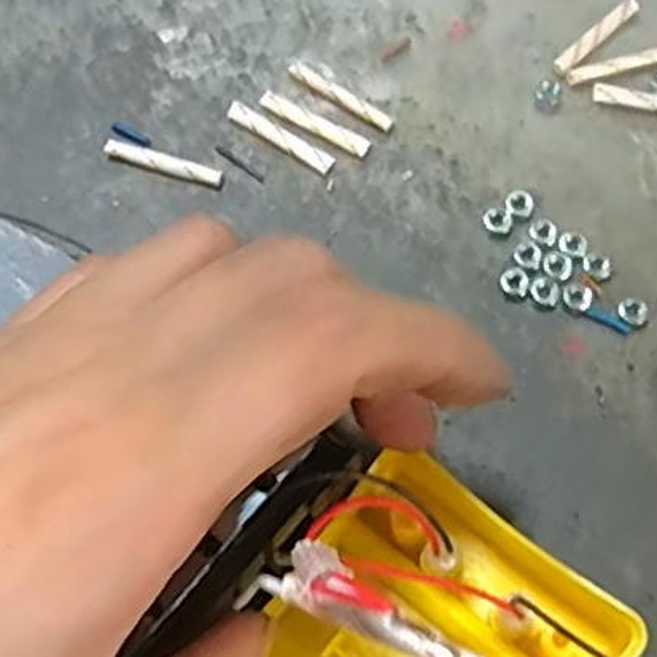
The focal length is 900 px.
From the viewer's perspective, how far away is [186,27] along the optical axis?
0.792ft

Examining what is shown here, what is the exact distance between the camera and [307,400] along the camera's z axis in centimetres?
12.5

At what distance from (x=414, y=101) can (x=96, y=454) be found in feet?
0.486

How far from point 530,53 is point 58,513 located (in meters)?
0.182

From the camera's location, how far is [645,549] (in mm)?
196

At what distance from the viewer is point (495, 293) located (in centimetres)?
21.7

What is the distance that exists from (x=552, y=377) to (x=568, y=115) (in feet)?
0.234

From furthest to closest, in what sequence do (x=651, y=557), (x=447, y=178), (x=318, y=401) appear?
(x=447, y=178), (x=651, y=557), (x=318, y=401)

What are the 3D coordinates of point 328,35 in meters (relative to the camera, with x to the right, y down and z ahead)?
(0.000, -0.077, 0.241)

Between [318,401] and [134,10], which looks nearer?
[318,401]

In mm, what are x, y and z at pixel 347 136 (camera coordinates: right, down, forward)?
(5, -49, 231)

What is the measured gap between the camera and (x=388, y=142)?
0.230 metres

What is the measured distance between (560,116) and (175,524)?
161 millimetres

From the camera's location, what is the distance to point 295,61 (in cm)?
23.7

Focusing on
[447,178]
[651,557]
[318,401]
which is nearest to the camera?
[318,401]

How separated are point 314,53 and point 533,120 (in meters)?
0.060

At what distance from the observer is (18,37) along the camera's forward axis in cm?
24.0

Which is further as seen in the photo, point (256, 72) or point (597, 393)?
point (256, 72)

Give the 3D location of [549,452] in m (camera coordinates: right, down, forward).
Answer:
(0.050, 0.028, 0.204)

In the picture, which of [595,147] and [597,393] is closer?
[597,393]

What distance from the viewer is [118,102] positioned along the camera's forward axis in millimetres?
232

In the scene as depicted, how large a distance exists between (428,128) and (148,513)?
146 mm

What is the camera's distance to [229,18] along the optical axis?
243 millimetres
